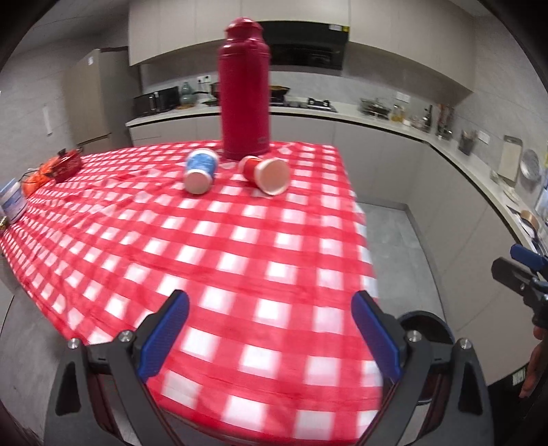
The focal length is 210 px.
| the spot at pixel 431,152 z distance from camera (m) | 1.254 |
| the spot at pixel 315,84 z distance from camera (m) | 1.674 |
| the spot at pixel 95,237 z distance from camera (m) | 0.300 |
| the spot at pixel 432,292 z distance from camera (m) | 1.135 |
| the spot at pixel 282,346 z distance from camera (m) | 0.186 |
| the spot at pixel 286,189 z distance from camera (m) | 0.397 |
